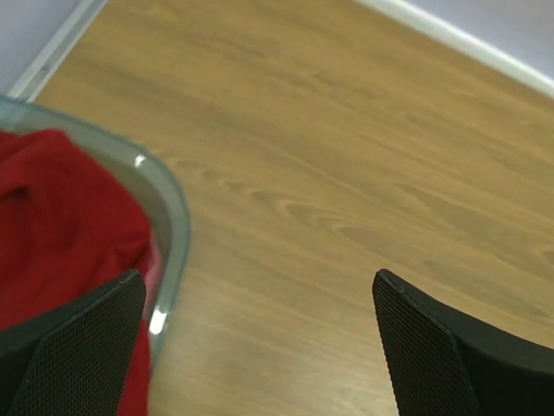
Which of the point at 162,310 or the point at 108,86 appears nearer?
the point at 162,310

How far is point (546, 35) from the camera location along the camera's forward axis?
54.7 cm

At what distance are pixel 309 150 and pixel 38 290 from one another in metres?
0.28

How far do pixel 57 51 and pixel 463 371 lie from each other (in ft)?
1.53

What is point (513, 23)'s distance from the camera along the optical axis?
1.803 feet

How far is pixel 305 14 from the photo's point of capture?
521mm

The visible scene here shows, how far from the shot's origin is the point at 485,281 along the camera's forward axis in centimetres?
44.0

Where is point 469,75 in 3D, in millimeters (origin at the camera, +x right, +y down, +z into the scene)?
(247, -169, 552)

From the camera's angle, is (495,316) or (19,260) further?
(495,316)

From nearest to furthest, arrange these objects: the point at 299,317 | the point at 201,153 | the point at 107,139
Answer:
the point at 107,139 → the point at 299,317 → the point at 201,153

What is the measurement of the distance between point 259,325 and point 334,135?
21.8 centimetres

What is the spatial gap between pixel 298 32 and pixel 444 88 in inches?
7.57

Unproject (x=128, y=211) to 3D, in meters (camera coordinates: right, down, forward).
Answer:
(-0.106, 0.003, 0.303)

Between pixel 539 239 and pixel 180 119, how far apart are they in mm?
415

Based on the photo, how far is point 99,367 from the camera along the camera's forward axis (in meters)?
0.11

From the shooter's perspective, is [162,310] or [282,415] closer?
[162,310]

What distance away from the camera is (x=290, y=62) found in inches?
19.18

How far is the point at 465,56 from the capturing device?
0.56 meters

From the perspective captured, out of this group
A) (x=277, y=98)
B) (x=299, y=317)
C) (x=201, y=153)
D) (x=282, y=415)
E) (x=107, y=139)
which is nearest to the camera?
(x=107, y=139)

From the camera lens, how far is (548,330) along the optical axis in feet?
1.43

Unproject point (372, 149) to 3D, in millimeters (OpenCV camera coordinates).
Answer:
(104, -63, 469)

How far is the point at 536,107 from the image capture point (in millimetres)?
561

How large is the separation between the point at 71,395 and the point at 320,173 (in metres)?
0.37
